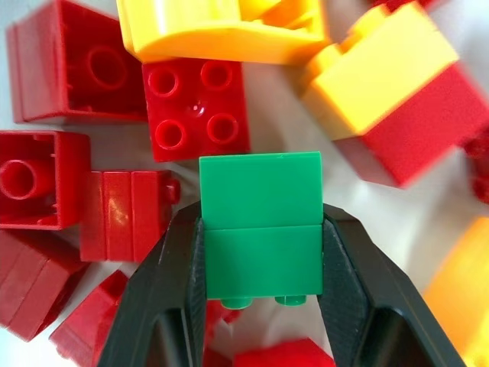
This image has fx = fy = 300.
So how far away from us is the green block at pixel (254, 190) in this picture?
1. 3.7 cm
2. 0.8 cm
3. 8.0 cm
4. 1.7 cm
3.
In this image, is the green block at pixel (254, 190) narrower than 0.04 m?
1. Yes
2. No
1.
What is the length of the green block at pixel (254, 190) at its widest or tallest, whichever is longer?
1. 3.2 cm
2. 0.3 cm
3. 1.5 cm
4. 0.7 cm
1.
